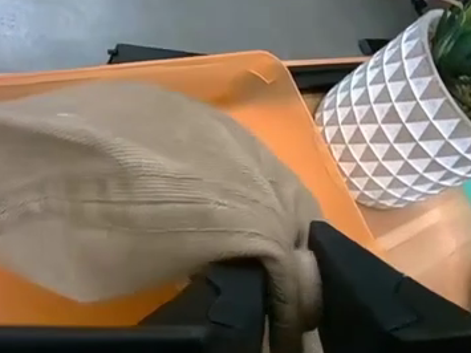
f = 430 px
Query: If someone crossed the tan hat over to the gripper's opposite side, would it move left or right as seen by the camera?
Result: Right.
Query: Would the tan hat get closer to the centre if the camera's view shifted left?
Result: Yes.
